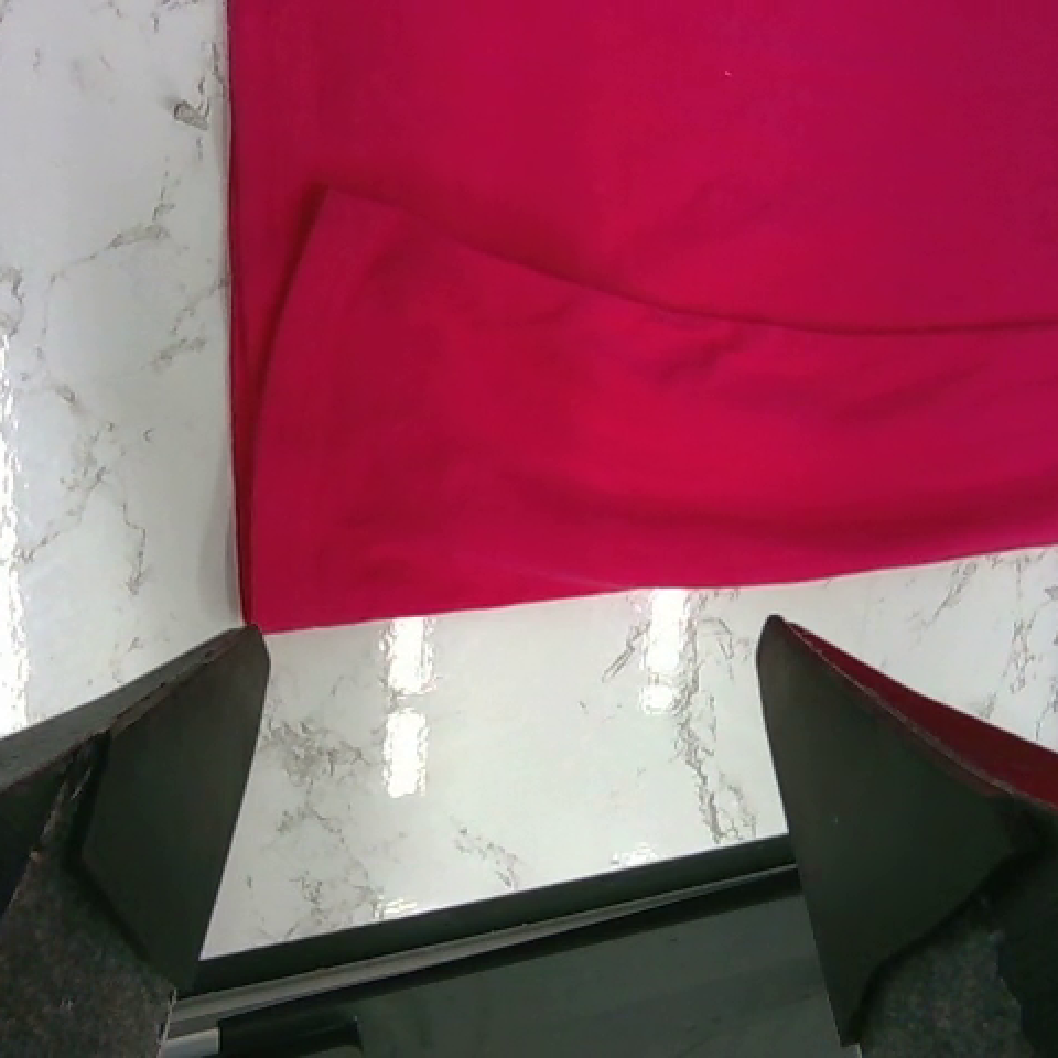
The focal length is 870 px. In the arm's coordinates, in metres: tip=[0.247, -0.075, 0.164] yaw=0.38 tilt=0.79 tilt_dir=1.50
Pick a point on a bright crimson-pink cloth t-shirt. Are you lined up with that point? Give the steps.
Bright crimson-pink cloth t-shirt: at (649, 292)
Spot straight below the gripper: (330, 514)
Error right in the picture ≈ 0.120 m
Error up in the picture ≈ 0.074 m
Picture right, in the arm's axes = (cos(yaw), sin(yaw)) = (cos(0.38), sin(0.38)) = (0.929, 0.371)
Picture up, in the arm's axes = (-sin(yaw), cos(yaw)) = (-0.371, 0.929)
Move = error right × picture right + error up × picture up = 0.120 × (0.929, 0.371) + 0.074 × (-0.371, 0.929) = (0.084, 0.113) m
Goal = tip + move = (0.247, -0.075) + (0.084, 0.113) = (0.331, 0.038) m
Length of the move = √(0.084² + 0.113²) = 0.141 m
Lined up (within 0.02 m)? 0.141 ≥ 0.02, so no
